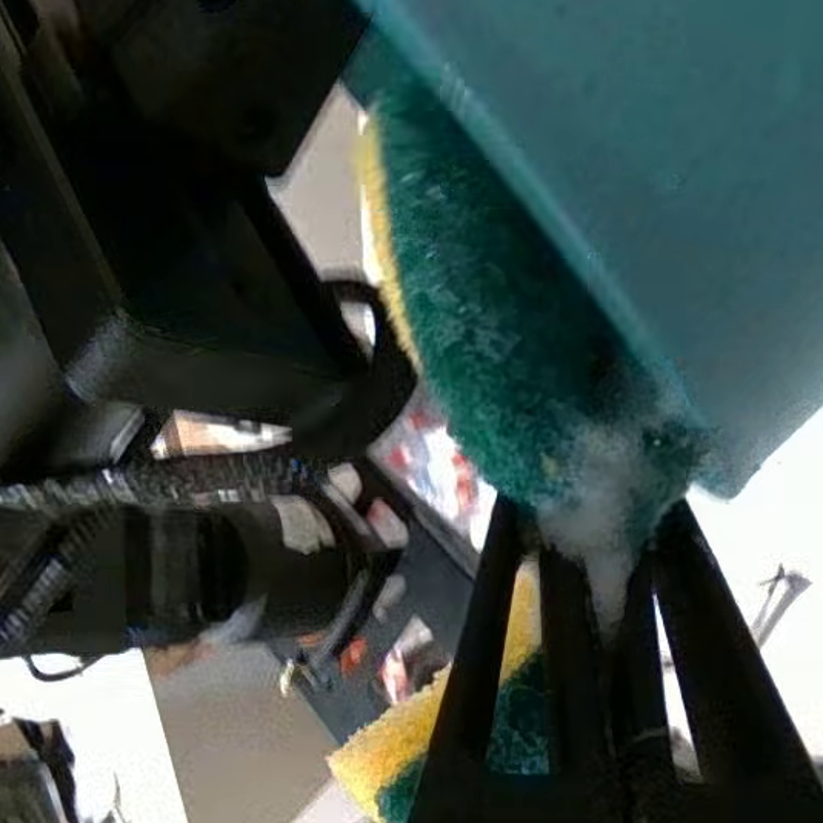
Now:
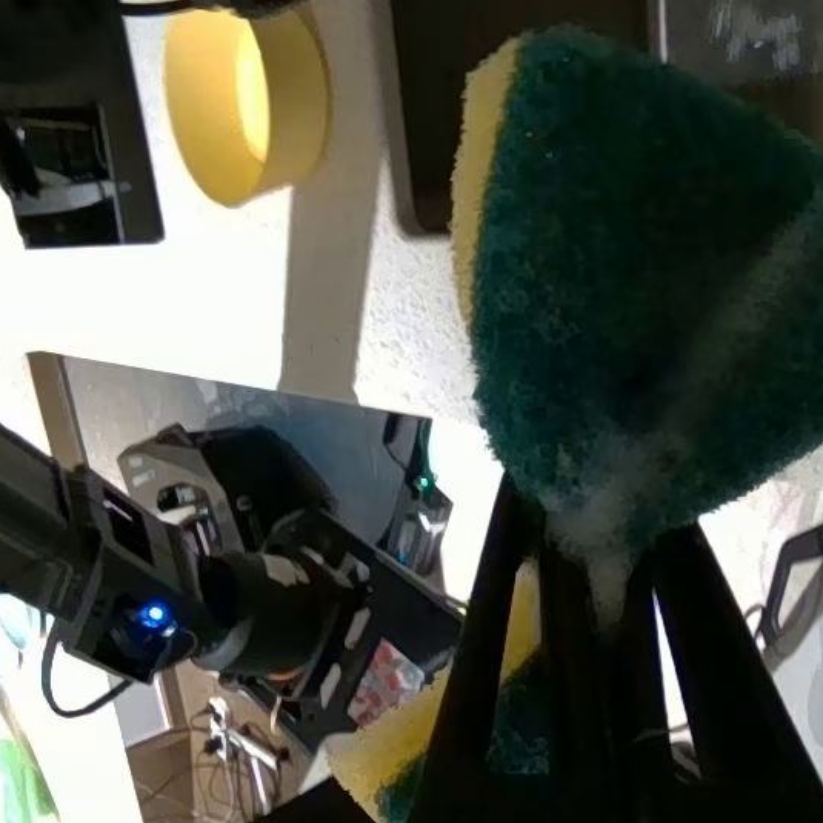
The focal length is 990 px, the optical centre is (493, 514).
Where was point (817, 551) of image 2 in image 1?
out of view
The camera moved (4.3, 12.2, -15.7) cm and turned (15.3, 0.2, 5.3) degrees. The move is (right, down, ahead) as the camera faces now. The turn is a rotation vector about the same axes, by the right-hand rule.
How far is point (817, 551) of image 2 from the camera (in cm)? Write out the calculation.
Same point in image 1: out of view, so can't triangulate
Estimated depth ≈ 113.6 cm
